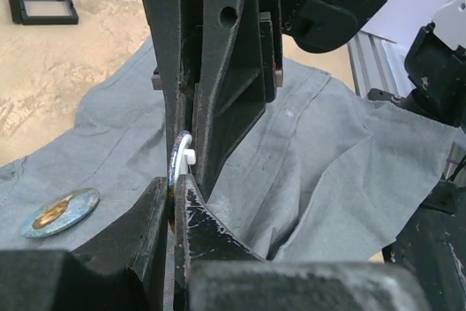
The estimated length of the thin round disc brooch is 6.3 centimetres.
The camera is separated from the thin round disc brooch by 28.4 centimetres.
